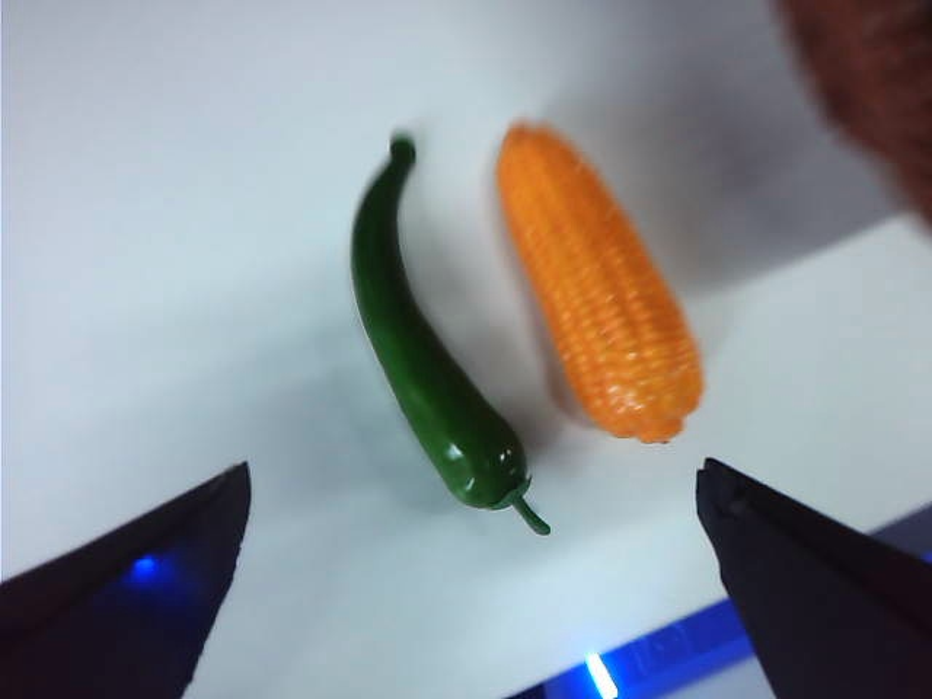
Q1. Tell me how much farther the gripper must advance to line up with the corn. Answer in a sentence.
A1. Measured along the approach axis, the fingertips are short of the corn by 102 millimeters.

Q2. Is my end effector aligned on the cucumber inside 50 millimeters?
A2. yes

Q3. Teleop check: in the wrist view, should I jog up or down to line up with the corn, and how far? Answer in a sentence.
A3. The end-effector-frame vertical offset from the gripper line to the corn comes out to 15 millimeters up.

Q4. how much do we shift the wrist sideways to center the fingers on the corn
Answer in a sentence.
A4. Relative to the jaws, the side-to-side position of the corn is 41 millimeters right.

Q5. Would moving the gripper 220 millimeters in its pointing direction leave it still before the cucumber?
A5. no

